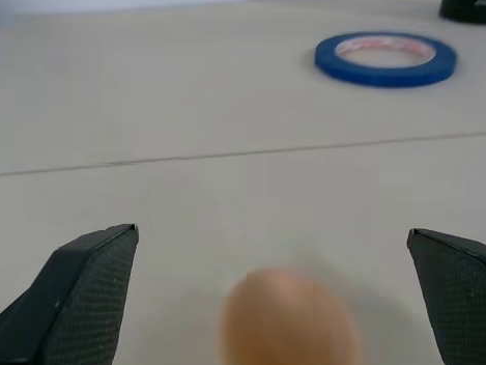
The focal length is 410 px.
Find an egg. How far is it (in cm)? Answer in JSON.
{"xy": [288, 348], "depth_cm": 12.8}
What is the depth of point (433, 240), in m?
0.092
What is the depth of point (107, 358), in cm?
8.0
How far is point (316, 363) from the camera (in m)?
0.125
